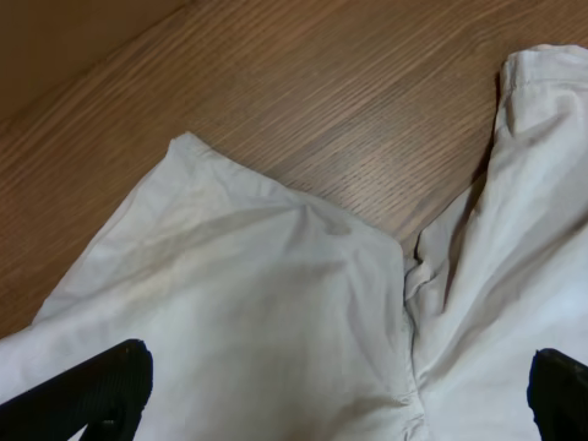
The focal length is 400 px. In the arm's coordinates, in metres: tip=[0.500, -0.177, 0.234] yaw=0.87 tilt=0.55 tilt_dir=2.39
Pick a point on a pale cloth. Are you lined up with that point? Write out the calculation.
Pale cloth: pixel (232, 271)
Going straight down, the gripper lands at: (334, 288)
Error right in the image: about -0.085 m
Error up in the image: about 0.013 m
Image right, in the arm's axes = (cos(yaw), sin(yaw)) = (cos(0.87), sin(0.87)) = (0.645, 0.764)
Image up, in the arm's axes = (-sin(yaw), cos(yaw)) = (-0.764, 0.645)
Move = error right * image right + error up * image up = -0.085 * (0.645, 0.764) + 0.013 * (-0.764, 0.645) = (-0.065, -0.057) m
New position = tip + move = (0.500, -0.177) + (-0.065, -0.057) = (0.435, -0.234) m
Distance to move = sqrt((-0.065)^2 + (-0.057)^2) = 0.086 m
Lined up (within 0.02 m)? 0.086 >= 0.02, so no
